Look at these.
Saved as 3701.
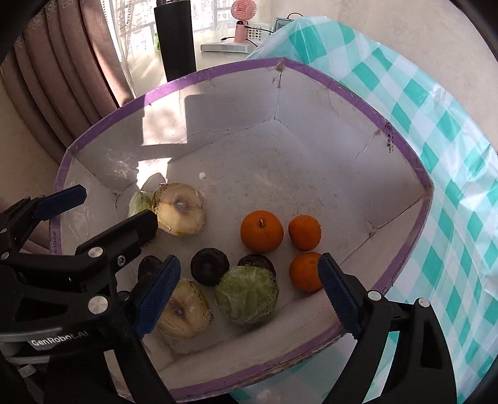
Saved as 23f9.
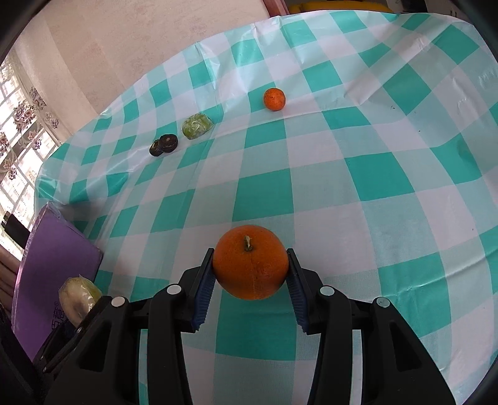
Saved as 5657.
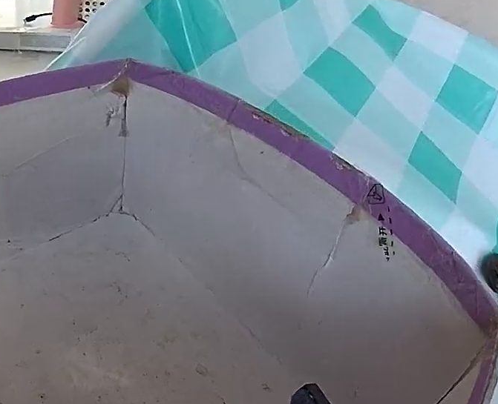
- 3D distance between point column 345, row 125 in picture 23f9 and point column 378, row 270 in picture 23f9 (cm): 18.1
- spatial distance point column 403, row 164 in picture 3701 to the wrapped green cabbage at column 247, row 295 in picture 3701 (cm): 19.9
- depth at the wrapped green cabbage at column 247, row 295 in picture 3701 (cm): 14.8
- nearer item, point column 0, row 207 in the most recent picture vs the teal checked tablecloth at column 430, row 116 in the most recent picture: point column 0, row 207 in the most recent picture
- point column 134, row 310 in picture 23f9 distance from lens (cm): 6.7
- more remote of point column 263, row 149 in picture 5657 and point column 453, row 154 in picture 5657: point column 453, row 154 in picture 5657
